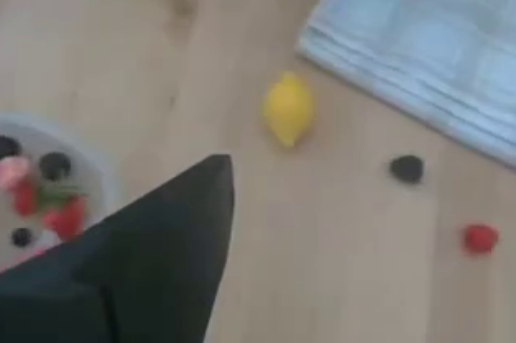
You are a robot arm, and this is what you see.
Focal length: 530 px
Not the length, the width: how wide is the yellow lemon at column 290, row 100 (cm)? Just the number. 4.4
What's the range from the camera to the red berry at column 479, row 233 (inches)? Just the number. 16.5
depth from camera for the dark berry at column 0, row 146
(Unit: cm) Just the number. 42.9
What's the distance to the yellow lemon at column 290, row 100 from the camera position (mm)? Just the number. 430
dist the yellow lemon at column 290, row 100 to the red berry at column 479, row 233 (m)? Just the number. 0.184
